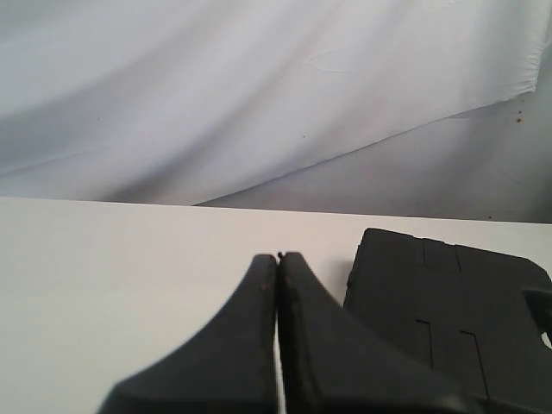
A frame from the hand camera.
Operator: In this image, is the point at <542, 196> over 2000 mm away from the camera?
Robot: no
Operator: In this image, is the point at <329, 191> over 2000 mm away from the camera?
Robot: no
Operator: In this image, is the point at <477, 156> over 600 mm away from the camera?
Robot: yes
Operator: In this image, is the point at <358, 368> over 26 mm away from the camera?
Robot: yes
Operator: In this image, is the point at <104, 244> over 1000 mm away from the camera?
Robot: no
